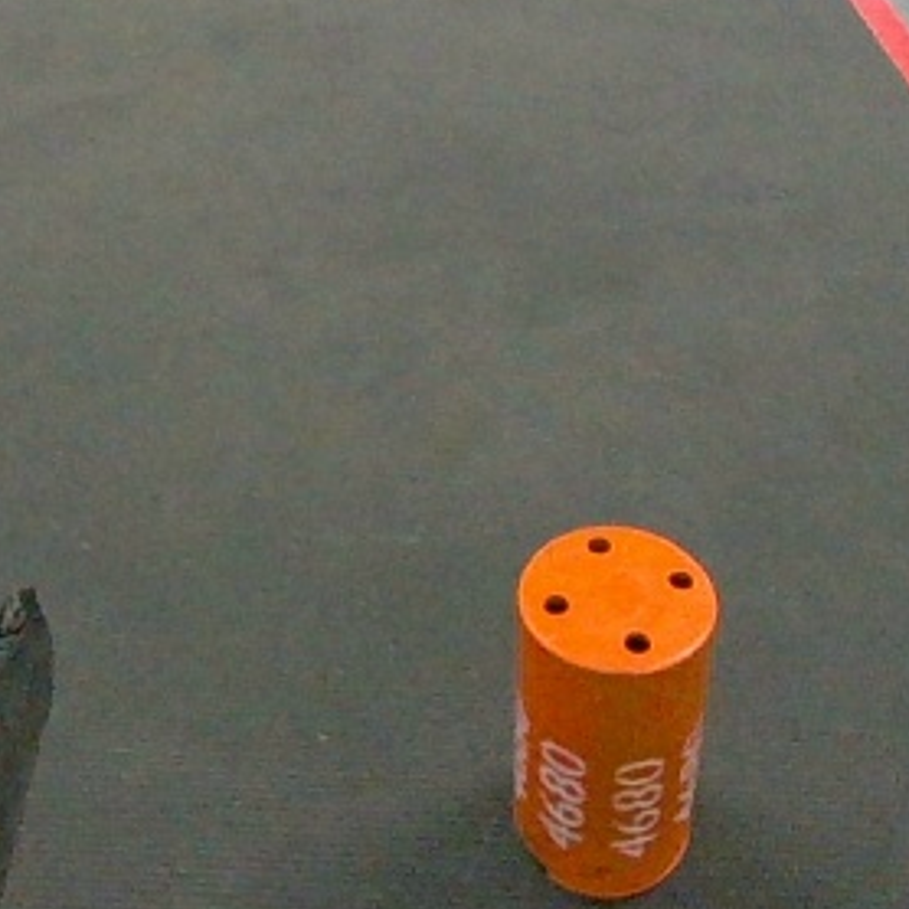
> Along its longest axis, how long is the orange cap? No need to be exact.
86 mm
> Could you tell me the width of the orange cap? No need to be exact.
40 mm
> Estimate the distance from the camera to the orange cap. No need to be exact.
286 mm
